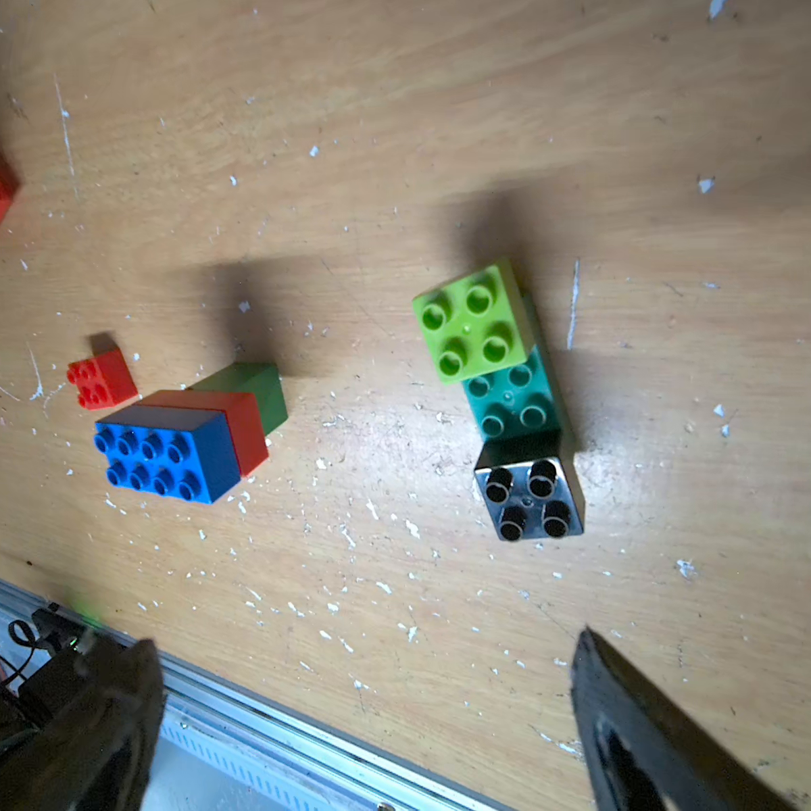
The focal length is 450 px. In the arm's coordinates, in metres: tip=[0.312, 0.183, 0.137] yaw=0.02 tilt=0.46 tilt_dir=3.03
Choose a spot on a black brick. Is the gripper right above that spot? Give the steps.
Black brick: at (529, 497)
Where the gripper would land: (476, 438)
Error right in the image ≈ 0.023 m
Error up in the image ≈ -0.010 m
Image right, in the arm's axes = (cos(yaw), sin(yaw)) = (cos(0.02), sin(0.02)) = (1.000, 0.020)
Image up, in the arm's axes = (-sin(yaw), cos(yaw)) = (-0.020, 1.000)
Move = error right × image right + error up × image up = 0.023 × (1.000, 0.020) + (-0.010) × (-0.020, 1.000) = (0.023, -0.010) m
Target = tip + move = (0.312, 0.183) + (0.023, -0.010) = (0.335, 0.173) m
Length of the move = √(0.023² + (-0.010)²) = 0.025 m
Lined up (within 0.02 m)? 0.025 ≥ 0.02, so no
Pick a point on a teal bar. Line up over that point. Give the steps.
Teal bar: at (513, 404)
Where the gripper would land: (476, 438)
Error right in the image ≈ 0.011 m
Error up in the image ≈ 0.015 m
Image right, in the arm's axes = (cos(yaw), sin(yaw)) = (cos(0.02), sin(0.02)) = (1.000, 0.020)
Image up, in the arm's axes = (-sin(yaw), cos(yaw)) = (-0.020, 1.000)
Move = error right × image right + error up × image up = 0.011 × (1.000, 0.020) + 0.015 × (-0.020, 1.000) = (0.011, 0.015) m
Target = tip + move = (0.312, 0.183) + (0.011, 0.015) = (0.323, 0.198) m
Length of the move = √(0.011² + 0.015²) = 0.019 m
Lined up before moving (within 0.02 m)? 0.019 < 0.02, so yes
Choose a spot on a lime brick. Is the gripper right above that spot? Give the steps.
Lime brick: at (468, 323)
Where the gripper would land: (476, 438)
Error right in the image ≈ -0.004 m
Error up in the image ≈ 0.047 m
Image right, in the arm's axes = (cos(yaw), sin(yaw)) = (cos(0.02), sin(0.02)) = (1.000, 0.020)
Image up, in the arm's axes = (-sin(yaw), cos(yaw)) = (-0.020, 1.000)
Move = error right × image right + error up × image up = -0.004 × (1.000, 0.020) + 0.047 × (-0.020, 1.000) = (-0.005, 0.047) m
Target = tip + move = (0.312, 0.183) + (-0.005, 0.047) = (0.307, 0.230) m
Length of the move = √((-0.005)² + 0.047²) = 0.047 m
Lined up (within 0.02 m)? 0.047 ≥ 0.02, so no
